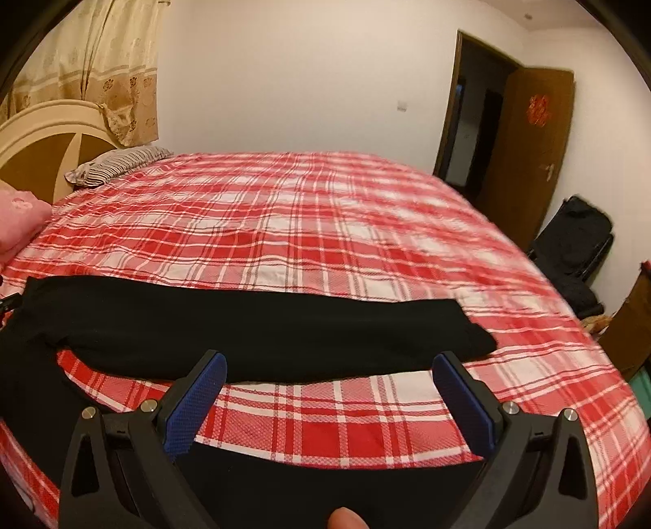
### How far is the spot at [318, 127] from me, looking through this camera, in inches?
72.3

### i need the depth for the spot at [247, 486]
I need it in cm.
13.4

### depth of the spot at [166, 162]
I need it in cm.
99.5

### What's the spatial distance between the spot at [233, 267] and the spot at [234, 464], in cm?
29.4

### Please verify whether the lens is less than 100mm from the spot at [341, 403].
no

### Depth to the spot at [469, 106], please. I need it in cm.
279.8

